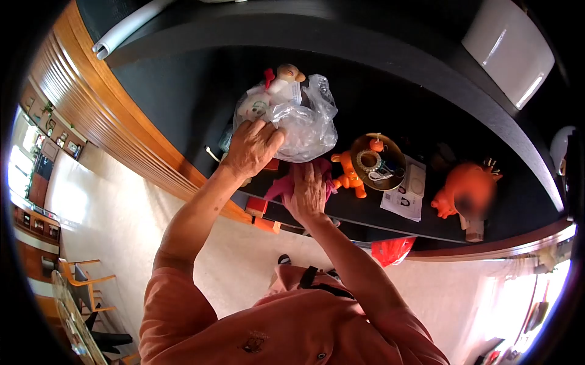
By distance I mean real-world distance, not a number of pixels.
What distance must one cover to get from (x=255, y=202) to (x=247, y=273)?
814 mm

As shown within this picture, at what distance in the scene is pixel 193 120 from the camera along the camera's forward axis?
1.209 ft

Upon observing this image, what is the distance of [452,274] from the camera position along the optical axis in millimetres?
1265

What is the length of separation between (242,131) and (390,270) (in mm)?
1528

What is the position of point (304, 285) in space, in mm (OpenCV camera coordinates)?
(22, 265, 407)

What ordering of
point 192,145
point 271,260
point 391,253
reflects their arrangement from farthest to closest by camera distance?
point 271,260 → point 391,253 → point 192,145

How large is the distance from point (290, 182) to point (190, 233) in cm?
28.1

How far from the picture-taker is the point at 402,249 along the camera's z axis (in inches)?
26.89

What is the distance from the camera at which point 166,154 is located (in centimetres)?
29.5

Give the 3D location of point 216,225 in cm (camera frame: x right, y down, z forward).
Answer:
(-63.7, 38.2, 137.0)

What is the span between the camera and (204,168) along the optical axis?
457 millimetres

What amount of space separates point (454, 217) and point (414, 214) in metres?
0.191

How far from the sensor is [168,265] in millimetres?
240

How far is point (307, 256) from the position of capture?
1445 millimetres

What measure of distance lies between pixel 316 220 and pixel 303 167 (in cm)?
15.0

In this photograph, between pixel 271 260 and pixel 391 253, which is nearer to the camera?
pixel 391 253

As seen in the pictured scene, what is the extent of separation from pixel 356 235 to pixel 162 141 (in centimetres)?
90.6

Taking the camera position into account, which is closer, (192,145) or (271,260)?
(192,145)

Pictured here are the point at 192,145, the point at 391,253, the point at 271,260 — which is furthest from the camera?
the point at 271,260

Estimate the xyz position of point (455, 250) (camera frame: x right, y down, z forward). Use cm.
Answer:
(71.7, 32.7, 55.8)

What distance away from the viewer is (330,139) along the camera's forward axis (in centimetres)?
33.9

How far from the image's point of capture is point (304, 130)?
335 mm
